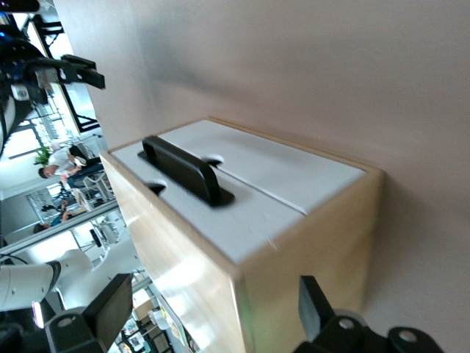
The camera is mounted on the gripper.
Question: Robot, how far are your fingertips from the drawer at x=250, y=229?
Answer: 8.3 cm

